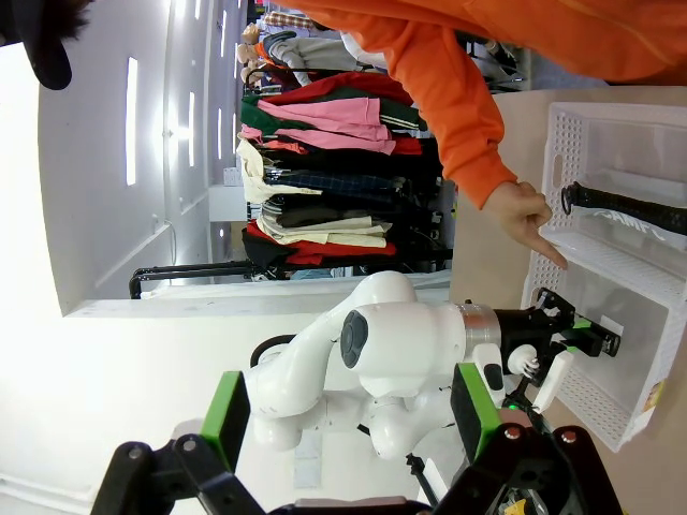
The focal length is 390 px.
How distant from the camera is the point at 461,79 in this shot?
473 millimetres

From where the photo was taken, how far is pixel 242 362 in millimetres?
1969

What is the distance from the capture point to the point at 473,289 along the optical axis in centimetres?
93.3

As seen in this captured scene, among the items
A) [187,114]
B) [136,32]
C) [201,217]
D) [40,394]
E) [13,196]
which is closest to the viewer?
[13,196]

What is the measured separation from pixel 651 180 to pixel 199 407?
88.36 inches

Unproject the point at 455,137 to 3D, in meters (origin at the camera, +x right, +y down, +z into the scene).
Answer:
(0.148, -0.167, 0.490)

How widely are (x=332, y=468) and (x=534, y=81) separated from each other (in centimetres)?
257.6

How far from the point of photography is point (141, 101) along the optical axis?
10.061 feet

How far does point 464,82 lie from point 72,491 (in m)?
3.455

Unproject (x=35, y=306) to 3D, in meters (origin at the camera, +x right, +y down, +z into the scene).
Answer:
(-1.767, 0.249, 1.725)

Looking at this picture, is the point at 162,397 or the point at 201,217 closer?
the point at 162,397

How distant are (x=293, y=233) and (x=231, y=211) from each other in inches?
189.99

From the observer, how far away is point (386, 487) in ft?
7.688

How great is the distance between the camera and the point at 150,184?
3.516m

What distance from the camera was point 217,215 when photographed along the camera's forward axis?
6494 millimetres

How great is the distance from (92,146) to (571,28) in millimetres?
2740

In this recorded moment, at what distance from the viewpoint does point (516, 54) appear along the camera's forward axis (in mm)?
1838

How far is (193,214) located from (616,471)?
5773 mm

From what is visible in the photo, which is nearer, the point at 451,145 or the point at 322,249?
the point at 451,145

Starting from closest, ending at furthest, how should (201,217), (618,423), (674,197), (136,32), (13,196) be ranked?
(674,197)
(618,423)
(13,196)
(136,32)
(201,217)

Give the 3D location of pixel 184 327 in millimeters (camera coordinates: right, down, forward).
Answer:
(-827, 334, 1878)

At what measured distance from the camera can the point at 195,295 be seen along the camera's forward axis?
2239mm
